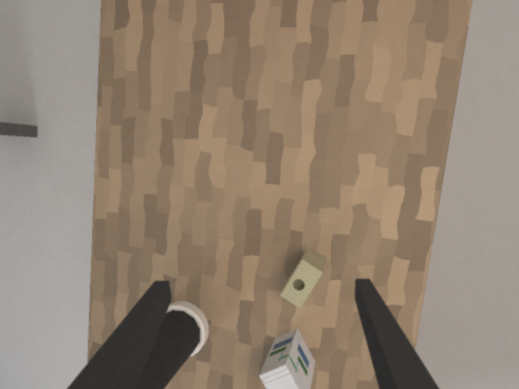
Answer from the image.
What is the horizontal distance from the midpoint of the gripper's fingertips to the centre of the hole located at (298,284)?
11.3 cm
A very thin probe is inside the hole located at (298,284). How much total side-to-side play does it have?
1.6 cm
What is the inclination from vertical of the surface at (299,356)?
0 deg
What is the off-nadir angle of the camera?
16 deg
